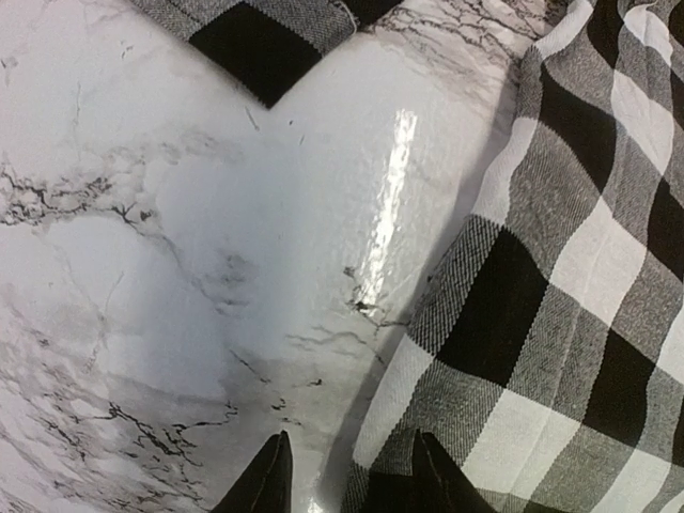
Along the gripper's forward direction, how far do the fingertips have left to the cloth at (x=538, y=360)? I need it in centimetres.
~2.4 cm
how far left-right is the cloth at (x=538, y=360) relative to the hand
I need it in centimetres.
right 6.5 cm
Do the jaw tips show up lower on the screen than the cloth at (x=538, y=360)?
yes
